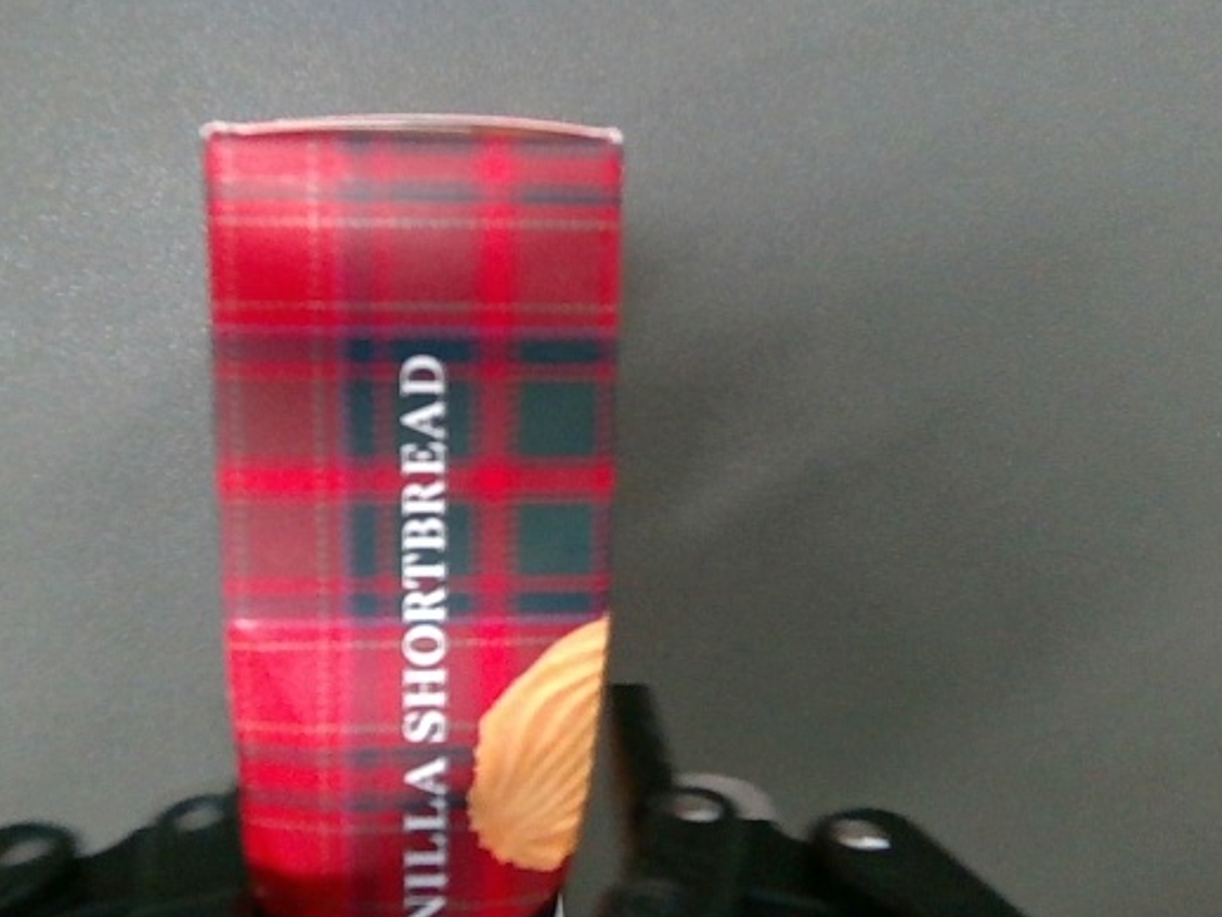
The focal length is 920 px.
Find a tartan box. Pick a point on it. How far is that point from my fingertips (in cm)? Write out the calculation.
Where the fingertips would meet: at (463, 719), depth ≈ 16.3 cm
Tartan box: at (379, 246), depth ≈ 8.8 cm
Ahead = object depth - fingertip depth = 8.8 - 16.3 = -7.5 cm
Right of the fingertips ≈ -0.3 cm
Down from the fingertips ≈ -7.0 cm
Straight-line distance = sqrt(ahead^2 + right^2 + down^2) = sqrt((-7.5)^2 + (-0.3)^2 + (-7.0)^2) = 10.3 cm
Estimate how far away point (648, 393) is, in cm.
18.8
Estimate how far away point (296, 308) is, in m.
0.089
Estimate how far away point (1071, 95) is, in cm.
18.6
